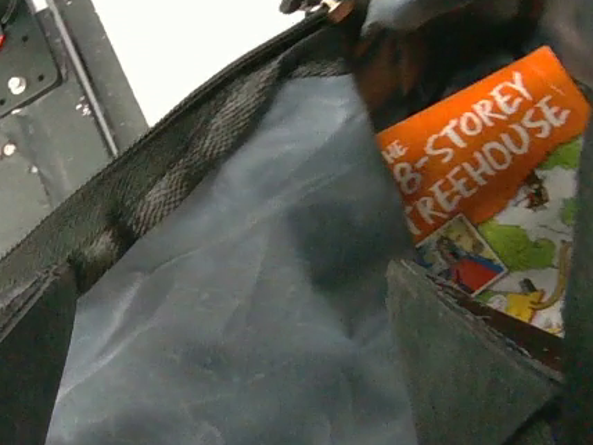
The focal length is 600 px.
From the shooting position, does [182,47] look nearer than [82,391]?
No

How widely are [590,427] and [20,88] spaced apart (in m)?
0.502

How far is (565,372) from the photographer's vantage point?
7.5cm

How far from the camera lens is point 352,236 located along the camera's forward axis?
0.234 m

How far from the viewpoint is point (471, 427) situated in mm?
100

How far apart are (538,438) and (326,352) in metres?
0.151

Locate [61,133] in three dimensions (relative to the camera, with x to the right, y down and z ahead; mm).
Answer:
(-193, -73, 472)

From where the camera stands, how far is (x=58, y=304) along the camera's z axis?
12.9 cm

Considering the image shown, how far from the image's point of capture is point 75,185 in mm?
465

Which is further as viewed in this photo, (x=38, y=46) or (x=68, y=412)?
(x=38, y=46)

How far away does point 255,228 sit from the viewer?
0.226 metres

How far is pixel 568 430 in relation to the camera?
0.072m

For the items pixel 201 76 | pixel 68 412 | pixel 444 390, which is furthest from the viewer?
pixel 201 76

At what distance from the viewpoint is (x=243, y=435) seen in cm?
22.5

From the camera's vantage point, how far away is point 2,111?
1.563ft

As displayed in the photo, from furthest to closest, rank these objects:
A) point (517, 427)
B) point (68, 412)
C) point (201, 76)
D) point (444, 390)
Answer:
point (201, 76), point (68, 412), point (444, 390), point (517, 427)

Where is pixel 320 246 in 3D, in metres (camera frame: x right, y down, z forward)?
(0.008, 0.009, 0.231)

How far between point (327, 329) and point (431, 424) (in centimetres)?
11.0

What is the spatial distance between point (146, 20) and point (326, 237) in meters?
0.326

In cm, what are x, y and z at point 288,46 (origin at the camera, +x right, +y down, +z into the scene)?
(-0.3, -6.2, 20.9)

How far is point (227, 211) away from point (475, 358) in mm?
139

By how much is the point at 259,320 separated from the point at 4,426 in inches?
5.15
